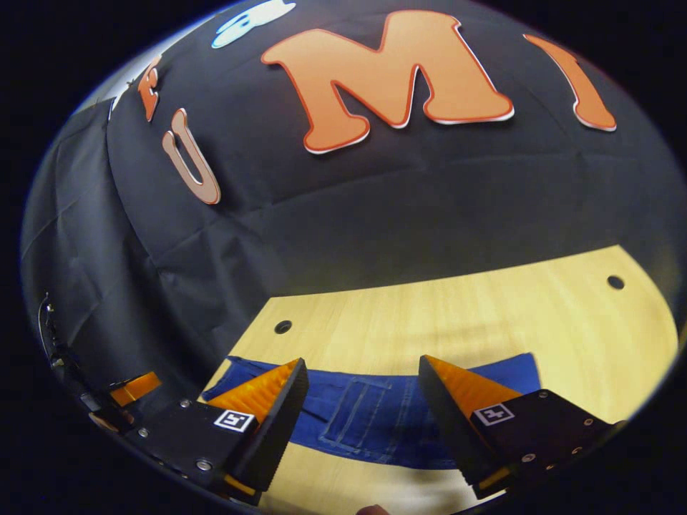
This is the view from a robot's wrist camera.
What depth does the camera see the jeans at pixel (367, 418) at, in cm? 26.6 centimeters
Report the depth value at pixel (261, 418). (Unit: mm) 71 millimeters
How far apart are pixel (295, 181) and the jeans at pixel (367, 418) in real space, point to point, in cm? 49.1 centimeters
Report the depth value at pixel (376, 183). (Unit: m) 0.387 meters
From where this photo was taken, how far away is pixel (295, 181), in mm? 422 millimeters
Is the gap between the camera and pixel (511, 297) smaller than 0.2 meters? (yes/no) No
